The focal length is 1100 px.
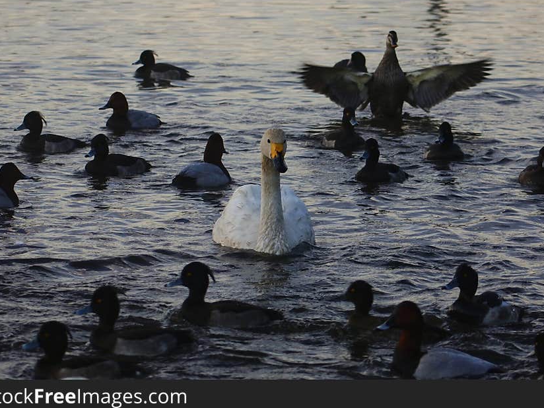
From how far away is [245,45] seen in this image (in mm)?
28360

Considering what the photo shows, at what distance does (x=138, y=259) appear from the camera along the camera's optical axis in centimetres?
1194

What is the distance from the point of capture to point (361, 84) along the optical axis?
2135 cm

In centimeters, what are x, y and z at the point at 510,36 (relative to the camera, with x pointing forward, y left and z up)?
(3000, -647, 455)

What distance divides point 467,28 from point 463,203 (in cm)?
1791

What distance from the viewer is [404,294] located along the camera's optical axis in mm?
10900

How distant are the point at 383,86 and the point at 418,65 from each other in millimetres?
5017

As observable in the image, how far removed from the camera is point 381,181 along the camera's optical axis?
15.7 meters

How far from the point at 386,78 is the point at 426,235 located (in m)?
8.47

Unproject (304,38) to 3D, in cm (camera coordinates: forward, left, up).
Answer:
(2931, -85, 439)

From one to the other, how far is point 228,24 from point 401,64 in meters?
7.26

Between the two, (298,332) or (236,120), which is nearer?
(298,332)

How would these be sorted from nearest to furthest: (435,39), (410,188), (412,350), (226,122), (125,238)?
1. (412,350)
2. (125,238)
3. (410,188)
4. (226,122)
5. (435,39)

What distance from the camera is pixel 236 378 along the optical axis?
8852 millimetres

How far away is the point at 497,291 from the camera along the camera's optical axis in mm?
11037

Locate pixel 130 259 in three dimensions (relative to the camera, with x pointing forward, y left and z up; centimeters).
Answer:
(1193, 153, -60)

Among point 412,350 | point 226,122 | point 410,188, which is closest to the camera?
point 412,350

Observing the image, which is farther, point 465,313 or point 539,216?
point 539,216

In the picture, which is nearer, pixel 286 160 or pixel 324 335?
pixel 324 335

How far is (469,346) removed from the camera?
9.60m

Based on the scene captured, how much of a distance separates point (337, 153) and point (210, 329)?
855cm

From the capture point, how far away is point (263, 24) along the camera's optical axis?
3174 cm

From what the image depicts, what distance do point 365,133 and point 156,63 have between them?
24.0 feet
